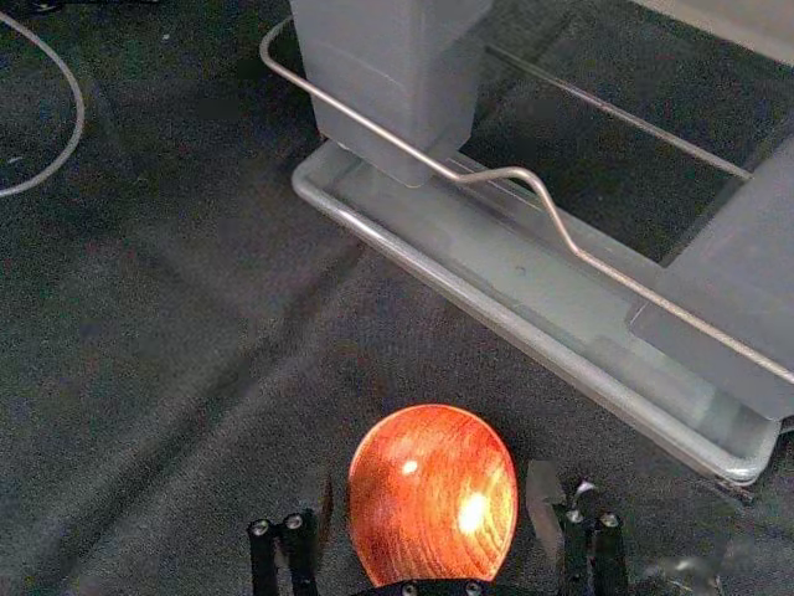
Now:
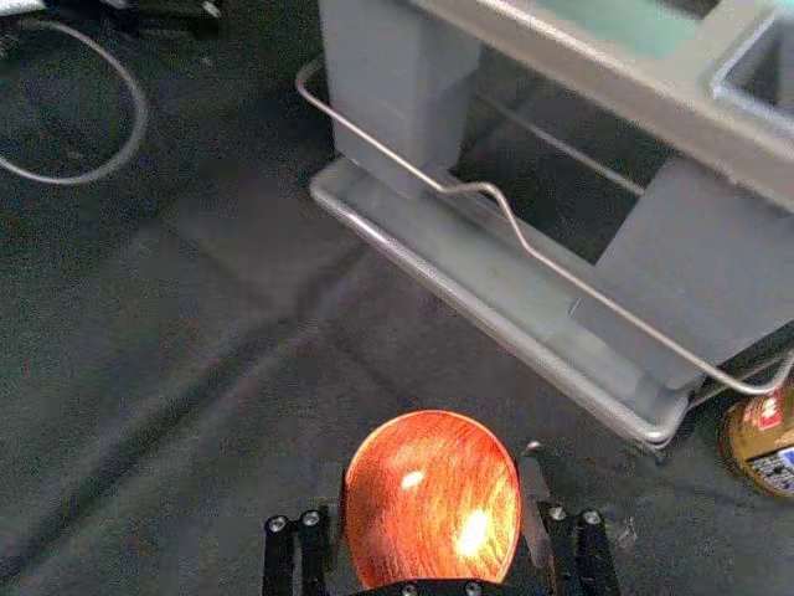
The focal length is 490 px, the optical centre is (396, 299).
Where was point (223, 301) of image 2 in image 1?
[197, 326]
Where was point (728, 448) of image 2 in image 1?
out of view
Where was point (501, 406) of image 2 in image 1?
[541, 438]
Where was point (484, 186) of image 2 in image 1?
[515, 172]
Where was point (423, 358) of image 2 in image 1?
[441, 382]
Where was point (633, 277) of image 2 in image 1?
[726, 285]
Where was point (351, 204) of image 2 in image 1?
[343, 198]
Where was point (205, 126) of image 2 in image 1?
[165, 113]
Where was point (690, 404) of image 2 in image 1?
[783, 429]
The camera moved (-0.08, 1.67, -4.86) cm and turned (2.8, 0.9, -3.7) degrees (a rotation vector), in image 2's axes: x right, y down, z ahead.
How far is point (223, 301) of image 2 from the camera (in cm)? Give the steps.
Match in image 1: (197, 326)
Lens distortion: small
With the camera's turn undone = (197, 326) rotated by (-2.8, -0.9, 3.7) degrees = (185, 337)
Shift in x = 185 - 223 = -38 px
Pixels from centre = 185 - 396 = -211 px
Depth = (focal length * move right - pixels from centre * move ahead) / shift = (490 * (-0.08) - (-211) * (-4.86)) / (-38) = (-39.2 - 1025.46) / (-38) = -1064.66 / (-38) = 28.0 cm
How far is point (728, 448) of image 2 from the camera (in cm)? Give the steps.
Match in image 1: out of view, so can't triangulate
Estimated depth: about 22.8 cm
